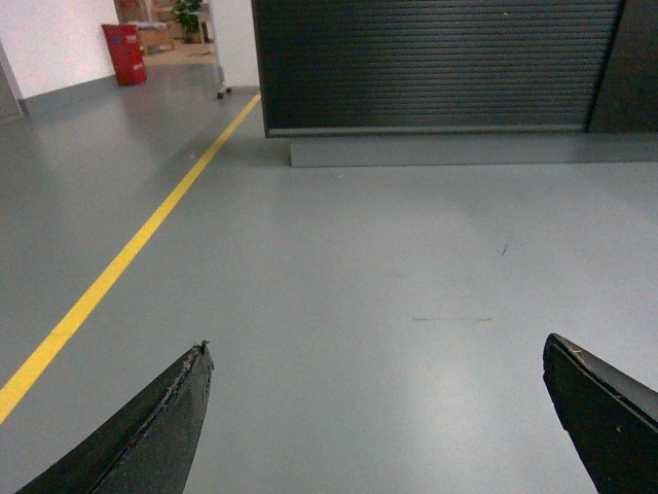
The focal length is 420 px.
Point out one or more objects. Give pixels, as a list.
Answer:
- red bin [126, 55]

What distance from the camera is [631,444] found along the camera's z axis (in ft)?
0.238

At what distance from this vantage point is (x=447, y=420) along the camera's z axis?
75.2 cm

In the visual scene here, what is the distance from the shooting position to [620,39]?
158.2 cm

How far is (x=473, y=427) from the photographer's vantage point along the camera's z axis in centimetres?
73.4

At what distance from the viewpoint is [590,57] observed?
1620mm

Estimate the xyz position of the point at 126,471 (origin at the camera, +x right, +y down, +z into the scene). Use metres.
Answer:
(-0.034, 0.035, 0.068)

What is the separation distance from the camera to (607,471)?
3.10 inches

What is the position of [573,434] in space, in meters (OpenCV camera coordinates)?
(0.051, 0.038, 0.088)

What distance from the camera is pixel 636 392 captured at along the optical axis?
0.247 ft

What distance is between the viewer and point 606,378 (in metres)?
0.079
